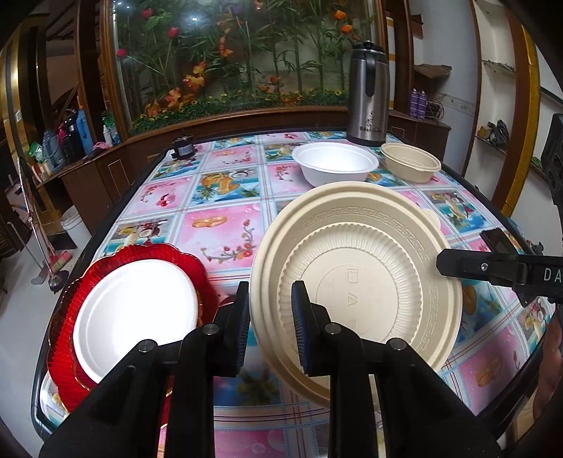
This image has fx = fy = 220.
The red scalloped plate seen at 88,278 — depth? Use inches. About 7.4 in.
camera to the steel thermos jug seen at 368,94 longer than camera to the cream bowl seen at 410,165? Yes.
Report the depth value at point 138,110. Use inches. About 43.5 in.
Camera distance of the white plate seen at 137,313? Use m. About 0.170 m.
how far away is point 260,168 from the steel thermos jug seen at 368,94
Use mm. About 355 mm.
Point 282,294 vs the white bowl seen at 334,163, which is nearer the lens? Point 282,294.
